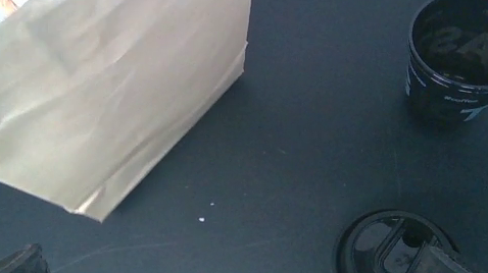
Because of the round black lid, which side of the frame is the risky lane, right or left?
right

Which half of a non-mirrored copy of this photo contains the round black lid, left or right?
right

